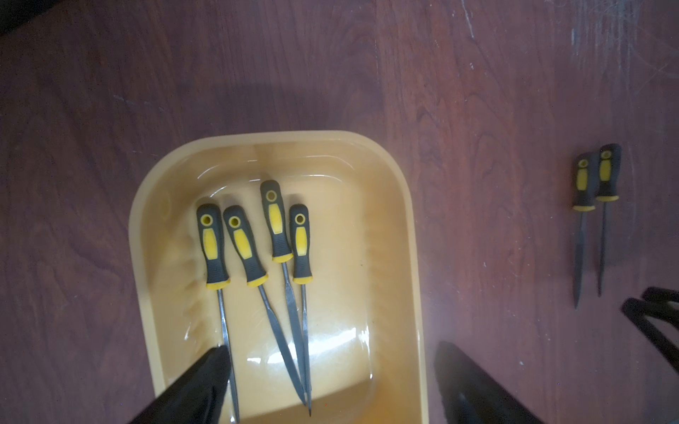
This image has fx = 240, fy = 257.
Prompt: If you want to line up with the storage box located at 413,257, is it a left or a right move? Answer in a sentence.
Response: With respect to the fingers, the storage box located at 413,257 is located on the right.

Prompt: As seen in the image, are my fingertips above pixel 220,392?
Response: Yes.

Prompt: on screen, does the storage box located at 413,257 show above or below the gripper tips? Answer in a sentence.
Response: The storage box located at 413,257 appears above the gripper tips in the picture.

